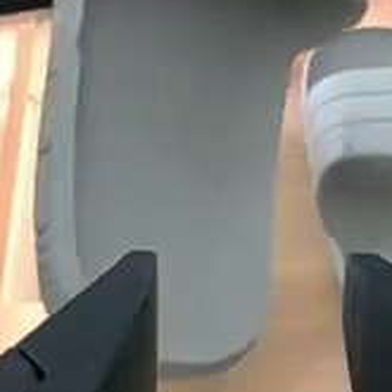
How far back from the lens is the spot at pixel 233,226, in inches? The spot at pixel 233,226 sits about 11 in away.
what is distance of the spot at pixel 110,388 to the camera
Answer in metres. Its depth is about 0.07 m.
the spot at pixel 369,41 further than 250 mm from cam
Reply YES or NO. YES
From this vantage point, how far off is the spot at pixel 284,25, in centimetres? 26 cm.
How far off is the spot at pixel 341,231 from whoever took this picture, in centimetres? Maybe 34 cm.
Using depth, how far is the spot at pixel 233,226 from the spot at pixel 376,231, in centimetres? Best guess: 10 cm.
